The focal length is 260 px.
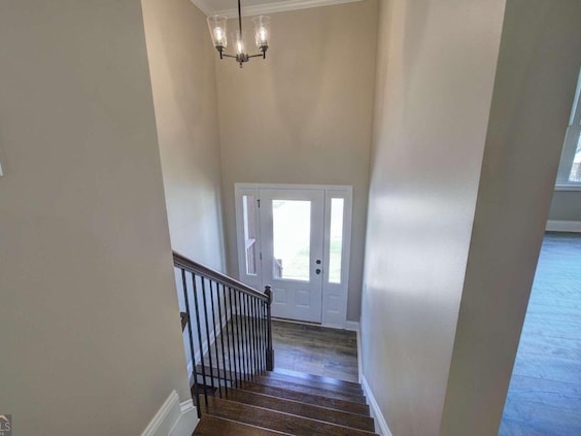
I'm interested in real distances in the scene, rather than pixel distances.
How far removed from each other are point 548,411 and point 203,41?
439 cm

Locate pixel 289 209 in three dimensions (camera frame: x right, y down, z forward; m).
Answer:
(-0.02, -0.13, 4.07)

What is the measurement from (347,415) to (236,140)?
3.44 metres

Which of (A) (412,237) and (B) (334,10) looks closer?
(A) (412,237)

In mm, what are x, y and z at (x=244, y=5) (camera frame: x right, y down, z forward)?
(-577, -2627, 3247)

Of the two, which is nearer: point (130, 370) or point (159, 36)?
point (130, 370)

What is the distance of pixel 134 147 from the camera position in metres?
0.94

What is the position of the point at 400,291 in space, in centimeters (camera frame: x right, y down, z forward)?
(64, 43, 159)

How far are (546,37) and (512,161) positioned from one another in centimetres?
30

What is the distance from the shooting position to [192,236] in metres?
3.25

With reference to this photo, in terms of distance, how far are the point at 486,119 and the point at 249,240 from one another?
3.86 metres

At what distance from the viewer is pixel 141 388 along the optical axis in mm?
1037

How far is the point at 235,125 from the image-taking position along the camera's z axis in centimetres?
381

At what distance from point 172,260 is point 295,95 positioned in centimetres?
303

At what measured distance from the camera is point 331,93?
3.49m

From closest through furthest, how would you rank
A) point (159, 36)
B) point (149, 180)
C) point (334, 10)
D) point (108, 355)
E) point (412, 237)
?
point (108, 355)
point (149, 180)
point (412, 237)
point (159, 36)
point (334, 10)

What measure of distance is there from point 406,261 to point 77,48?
62.9 inches

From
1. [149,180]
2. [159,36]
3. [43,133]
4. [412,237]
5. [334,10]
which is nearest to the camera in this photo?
[43,133]

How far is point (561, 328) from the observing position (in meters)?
2.02

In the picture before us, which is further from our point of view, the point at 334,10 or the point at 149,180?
the point at 334,10

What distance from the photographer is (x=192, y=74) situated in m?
3.05

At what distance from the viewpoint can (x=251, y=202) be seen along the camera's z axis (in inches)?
162

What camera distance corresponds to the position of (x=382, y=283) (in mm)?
2186
